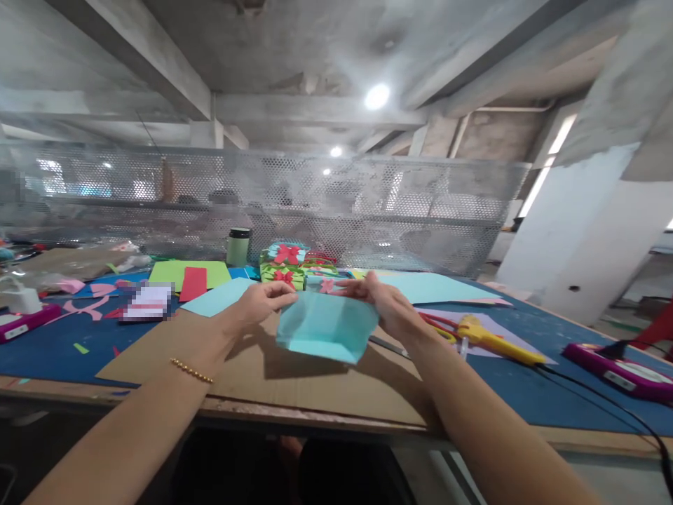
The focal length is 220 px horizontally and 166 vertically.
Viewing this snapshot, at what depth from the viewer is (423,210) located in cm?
82.3

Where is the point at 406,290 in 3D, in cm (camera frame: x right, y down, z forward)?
(19.5, 14.7, 71.4)

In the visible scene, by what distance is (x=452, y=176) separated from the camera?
781mm

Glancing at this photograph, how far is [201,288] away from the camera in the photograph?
493 mm

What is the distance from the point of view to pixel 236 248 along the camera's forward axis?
66.5 centimetres

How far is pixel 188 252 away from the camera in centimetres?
75.4

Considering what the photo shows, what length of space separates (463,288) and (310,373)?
0.61 meters

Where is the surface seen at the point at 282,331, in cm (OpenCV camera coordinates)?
(-8.2, 15.9, 31.9)

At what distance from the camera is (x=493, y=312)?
658 mm

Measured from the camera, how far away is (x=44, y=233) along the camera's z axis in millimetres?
793

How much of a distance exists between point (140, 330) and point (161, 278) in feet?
0.76

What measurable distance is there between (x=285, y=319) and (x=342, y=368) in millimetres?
121

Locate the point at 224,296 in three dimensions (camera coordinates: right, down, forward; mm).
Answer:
(-267, 142, 476)

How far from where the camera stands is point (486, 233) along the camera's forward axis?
0.90m

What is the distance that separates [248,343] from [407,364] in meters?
0.25

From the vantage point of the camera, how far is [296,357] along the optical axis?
33.5cm
